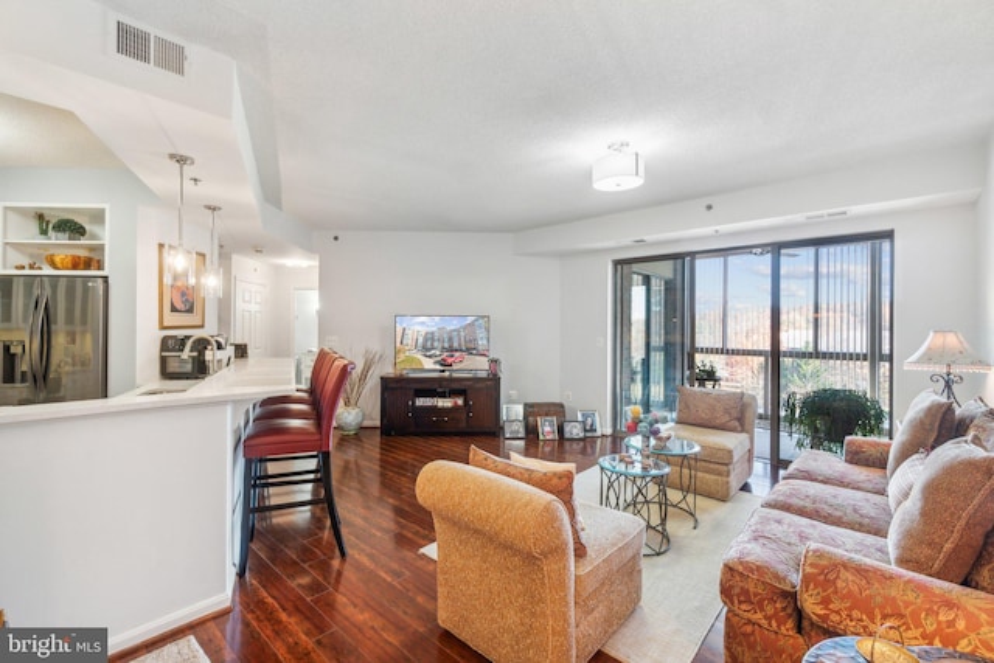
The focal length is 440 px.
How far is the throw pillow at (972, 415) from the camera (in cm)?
228.7
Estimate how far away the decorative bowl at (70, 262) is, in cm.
350.8
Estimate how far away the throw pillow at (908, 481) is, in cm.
214.0
